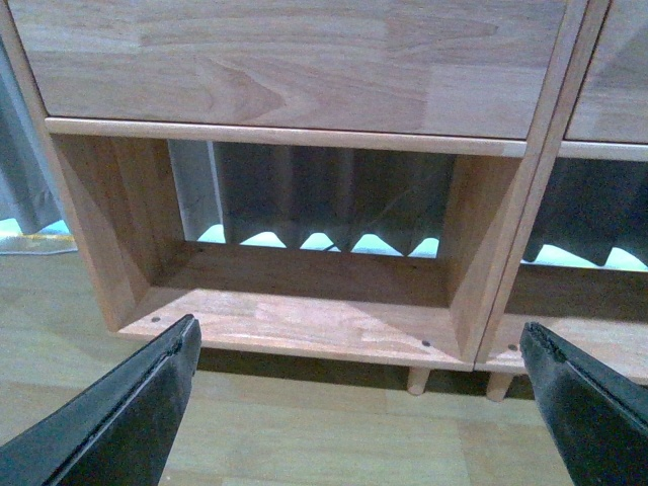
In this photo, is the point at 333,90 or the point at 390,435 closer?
the point at 333,90

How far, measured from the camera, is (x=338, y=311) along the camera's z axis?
0.699 metres

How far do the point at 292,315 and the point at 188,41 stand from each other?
0.439 metres

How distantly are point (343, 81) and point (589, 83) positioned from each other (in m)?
0.235

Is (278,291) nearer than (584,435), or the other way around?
(584,435)

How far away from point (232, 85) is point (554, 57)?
315mm

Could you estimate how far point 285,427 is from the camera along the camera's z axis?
656 mm

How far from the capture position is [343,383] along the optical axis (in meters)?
0.735

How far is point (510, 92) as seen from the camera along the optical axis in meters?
0.394

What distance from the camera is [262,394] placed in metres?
0.714

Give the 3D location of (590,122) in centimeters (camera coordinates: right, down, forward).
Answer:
(26.6, -12.6, 39.8)

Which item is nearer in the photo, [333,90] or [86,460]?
[86,460]

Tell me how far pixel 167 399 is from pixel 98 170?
0.562m

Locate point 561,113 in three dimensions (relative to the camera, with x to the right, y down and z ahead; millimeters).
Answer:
(227, -129, 383)

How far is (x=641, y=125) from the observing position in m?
0.393

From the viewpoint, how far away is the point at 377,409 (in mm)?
689

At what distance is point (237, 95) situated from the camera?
0.418 metres
